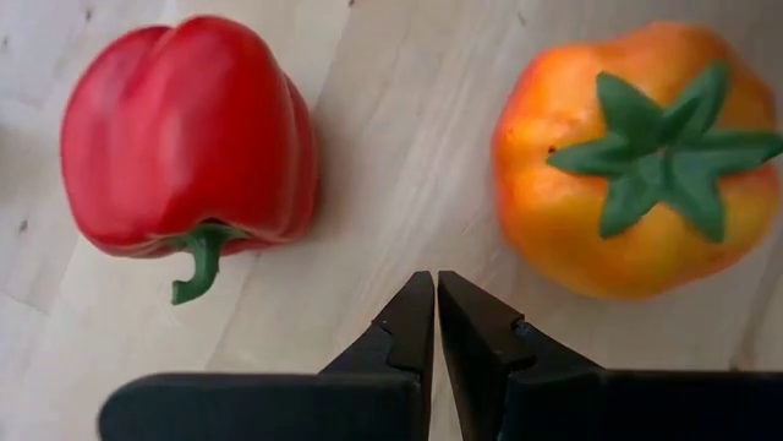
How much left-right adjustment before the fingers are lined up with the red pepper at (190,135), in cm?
Left 6.8 centimeters.
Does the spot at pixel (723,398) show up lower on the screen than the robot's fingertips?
Yes.
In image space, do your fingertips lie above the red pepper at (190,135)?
No.
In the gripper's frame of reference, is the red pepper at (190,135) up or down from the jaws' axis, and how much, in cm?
Up 4.1 centimeters.
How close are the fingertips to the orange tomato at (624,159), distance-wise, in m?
0.061 meters.
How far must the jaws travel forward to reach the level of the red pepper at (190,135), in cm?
1.6 centimeters.
